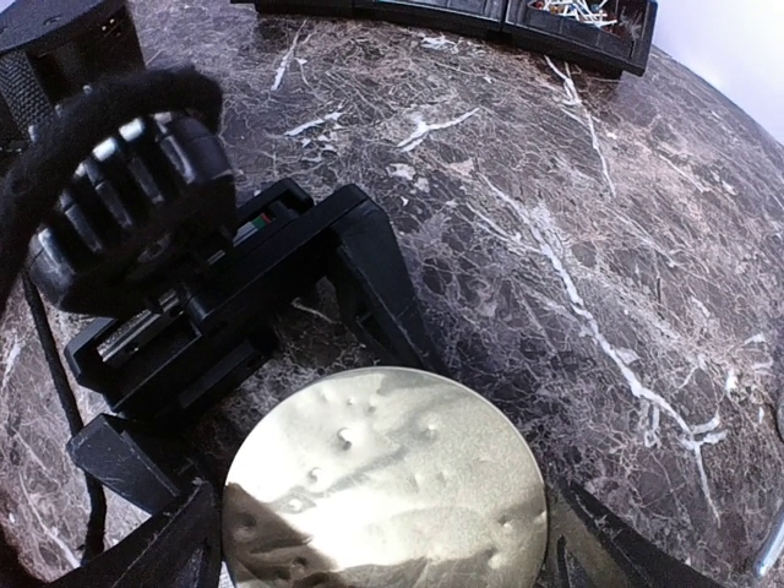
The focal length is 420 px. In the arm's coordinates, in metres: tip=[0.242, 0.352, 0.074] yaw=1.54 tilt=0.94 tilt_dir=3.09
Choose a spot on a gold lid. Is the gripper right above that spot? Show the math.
Gold lid: pixel (387, 478)
Where the gripper would land: (381, 507)
Error right in the picture ≈ 0.002 m
Error up in the picture ≈ 0.007 m
Picture right, in the arm's axes = (cos(yaw), sin(yaw)) = (cos(1.54), sin(1.54)) = (0.031, 1.000)
Picture up, in the arm's axes = (-sin(yaw), cos(yaw)) = (-1.000, 0.031)
Move = error right × picture right + error up × picture up = 0.002 × (0.031, 1.000) + 0.007 × (-1.000, 0.031) = (-0.007, 0.002) m
New position = tip + move = (0.242, 0.352) + (-0.007, 0.002) = (0.235, 0.354) m
Length of the move = √((-0.007)² + 0.002²) = 0.007 m
Lined up (within 0.02 m)? 0.007 < 0.02, so yes
